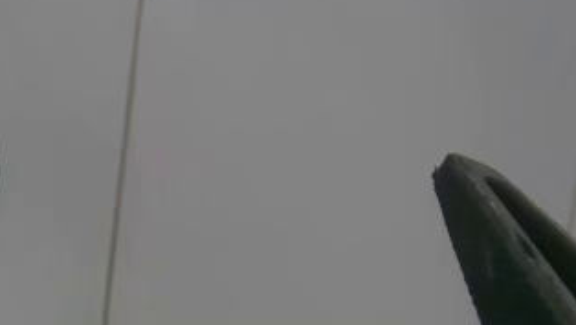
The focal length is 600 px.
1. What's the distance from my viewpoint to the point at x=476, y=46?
I'd say 54.8 cm.
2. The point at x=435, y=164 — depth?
Estimated at 55.5 cm.
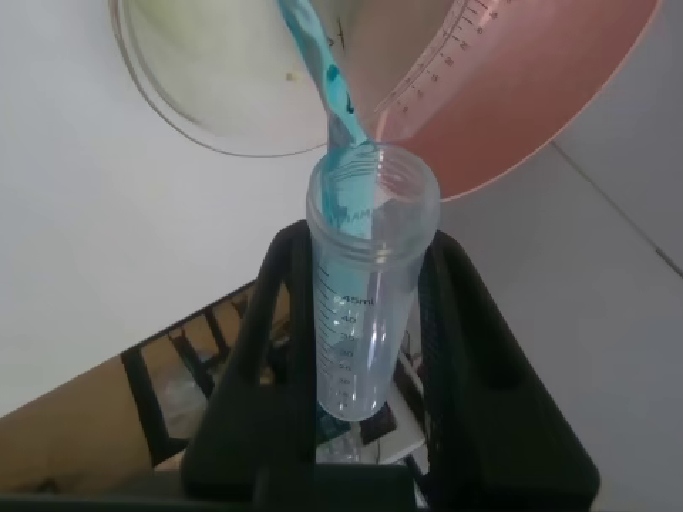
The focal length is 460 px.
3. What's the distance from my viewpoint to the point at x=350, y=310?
I'd say 12.4 cm.
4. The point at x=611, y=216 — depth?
Estimated at 39.0 cm.
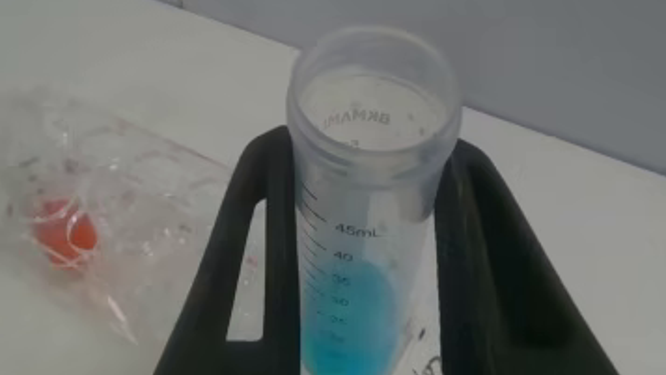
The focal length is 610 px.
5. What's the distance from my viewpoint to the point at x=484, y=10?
I'd say 37.3 cm.
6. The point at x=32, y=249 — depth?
Estimated at 35.7 cm.
